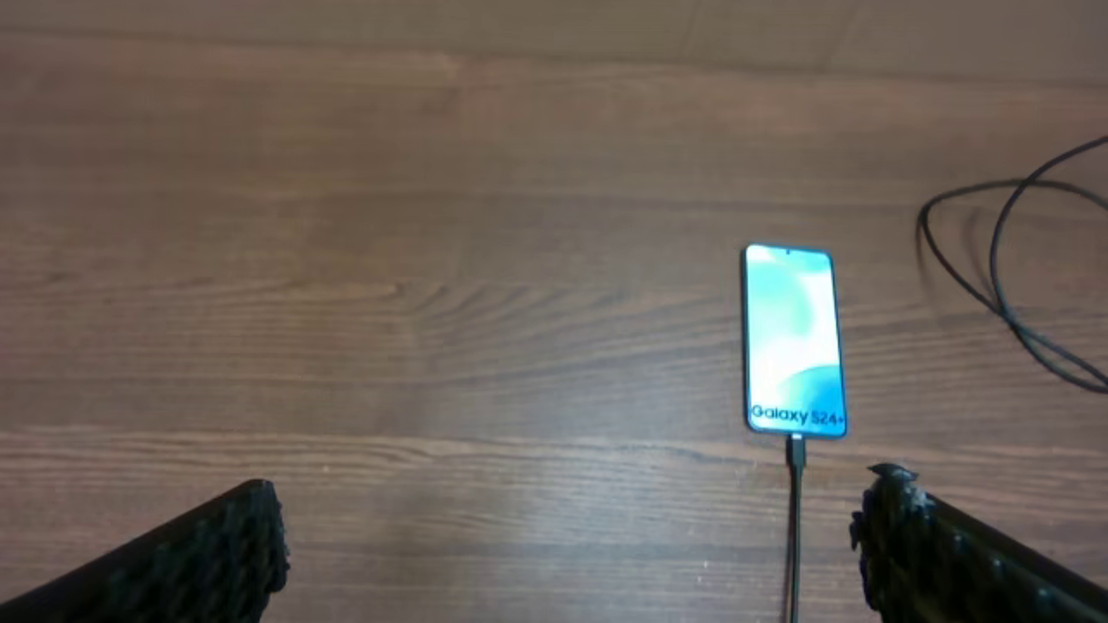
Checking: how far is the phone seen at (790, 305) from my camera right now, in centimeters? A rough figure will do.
45 cm

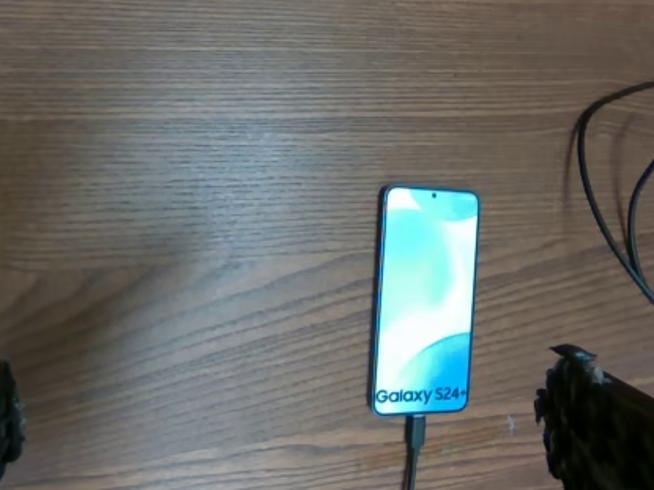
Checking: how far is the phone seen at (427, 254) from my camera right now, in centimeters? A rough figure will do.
35 cm

